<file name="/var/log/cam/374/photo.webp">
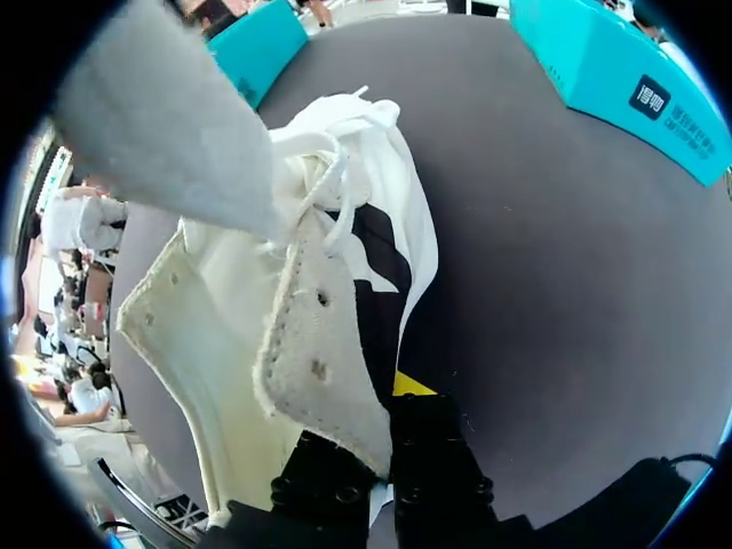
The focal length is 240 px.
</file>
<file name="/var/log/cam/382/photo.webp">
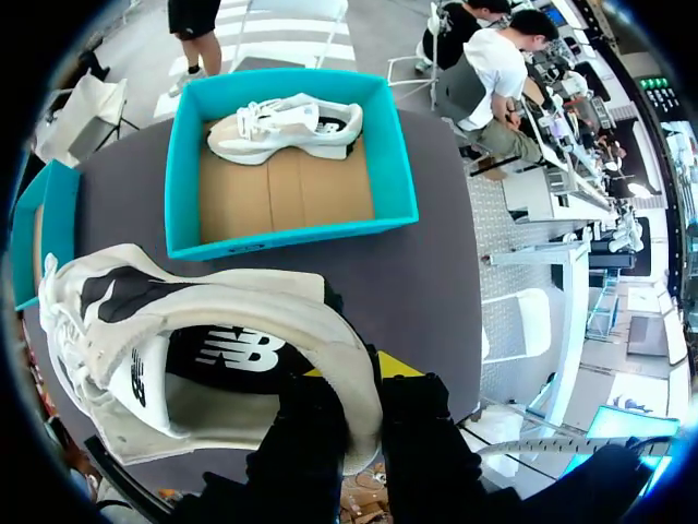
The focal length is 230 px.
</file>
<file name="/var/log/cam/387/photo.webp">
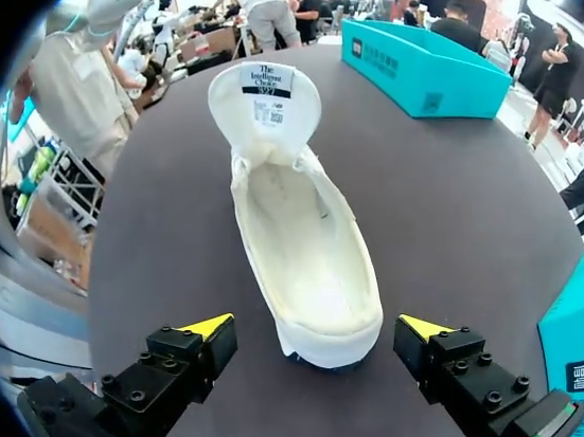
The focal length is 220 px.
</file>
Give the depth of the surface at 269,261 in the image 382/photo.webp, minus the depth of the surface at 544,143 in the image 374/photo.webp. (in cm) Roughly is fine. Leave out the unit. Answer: 25
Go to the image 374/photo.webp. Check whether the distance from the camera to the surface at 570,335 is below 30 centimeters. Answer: Yes.
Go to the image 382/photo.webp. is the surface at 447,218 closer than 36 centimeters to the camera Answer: No.
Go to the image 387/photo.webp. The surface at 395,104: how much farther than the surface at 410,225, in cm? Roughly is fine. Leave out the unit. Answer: 14
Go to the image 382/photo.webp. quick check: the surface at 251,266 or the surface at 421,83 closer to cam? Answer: surface at 251,266
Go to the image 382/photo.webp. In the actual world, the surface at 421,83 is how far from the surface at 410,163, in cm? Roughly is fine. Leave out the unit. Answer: 159
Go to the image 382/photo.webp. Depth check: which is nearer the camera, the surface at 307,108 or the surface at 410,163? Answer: surface at 307,108
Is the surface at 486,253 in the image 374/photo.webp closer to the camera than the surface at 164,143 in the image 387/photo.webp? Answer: Yes.
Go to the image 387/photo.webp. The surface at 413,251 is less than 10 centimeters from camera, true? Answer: No.
